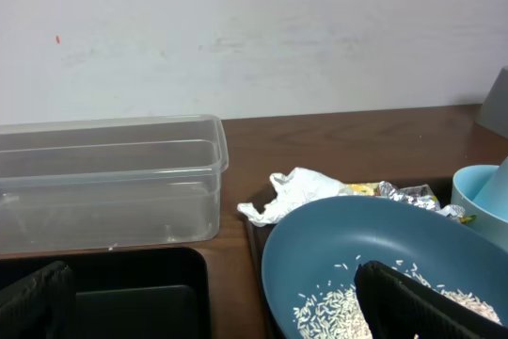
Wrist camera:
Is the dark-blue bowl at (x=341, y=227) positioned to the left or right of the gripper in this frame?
right

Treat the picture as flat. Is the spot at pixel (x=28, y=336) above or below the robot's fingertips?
below

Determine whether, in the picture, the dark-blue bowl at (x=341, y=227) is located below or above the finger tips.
above

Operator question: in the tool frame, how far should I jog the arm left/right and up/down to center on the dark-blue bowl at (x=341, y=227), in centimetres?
right: 13.0 cm, down: 11.7 cm

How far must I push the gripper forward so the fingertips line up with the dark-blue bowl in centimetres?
roughly 18.3 cm

